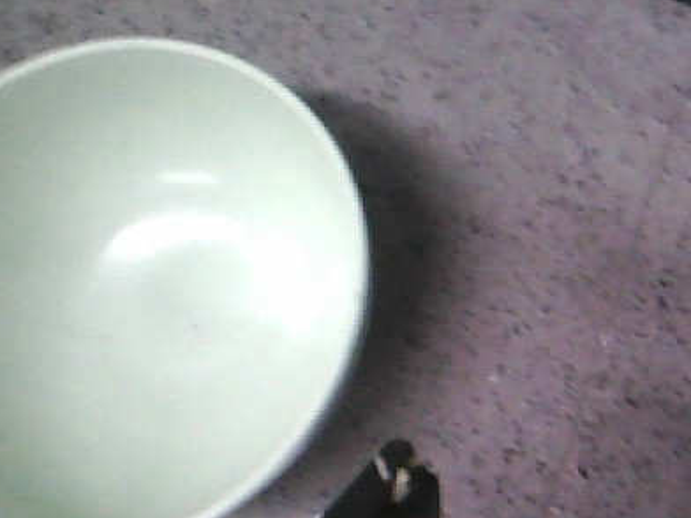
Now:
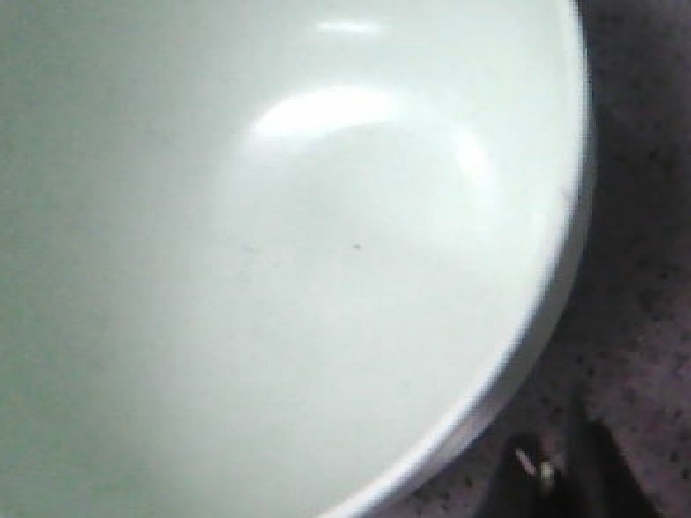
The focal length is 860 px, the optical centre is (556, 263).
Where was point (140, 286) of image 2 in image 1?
[22, 368]
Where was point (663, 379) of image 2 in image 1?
[426, 387]
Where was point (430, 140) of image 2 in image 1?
[247, 240]
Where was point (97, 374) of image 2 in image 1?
[3, 436]
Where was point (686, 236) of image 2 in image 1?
[433, 294]
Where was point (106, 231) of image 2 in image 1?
out of view
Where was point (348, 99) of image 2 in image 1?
[178, 214]
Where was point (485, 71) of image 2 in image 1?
[286, 193]
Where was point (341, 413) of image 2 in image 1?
[200, 441]
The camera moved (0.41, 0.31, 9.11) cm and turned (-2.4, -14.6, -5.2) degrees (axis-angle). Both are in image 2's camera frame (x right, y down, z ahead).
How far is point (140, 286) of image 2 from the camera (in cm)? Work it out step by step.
Match in image 1: (22, 368)
Lens distortion: small
Corrected for the turn = (22, 368) rotated by (2.4, 14.6, 5.2) degrees = (285, 288)
Disparity in x = 285 - 140 = 145 px
Pixels from centre = 285 - 556 = -271 px
Depth = (focal length * move right - pixels from centre * move ahead) / disparity = (860 * 0.41 - (-271) * 9.11) / 145 = (352.6 - (-2468.81)) / 145 = 2821.41 / 145 = 19.5 cm
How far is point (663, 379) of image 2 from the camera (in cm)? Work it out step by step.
Match in image 1: (426, 387)
Lens distortion: small
Corrected for the turn = (426, 387) rotated by (2.4, 14.6, 5.2) degrees = (637, 347)
Disparity in y = 347 - 379 = -32 px
Pixels from centre = 347 - 263 = 84 px
Depth = (focal length * move down - pixels from centre * move ahead) / disparity = (860 * 0.31 - 84 * 9.11) / (-32) = (266.6 - 765.24) / (-32) = -498.64 / (-32) = 15.6 cm
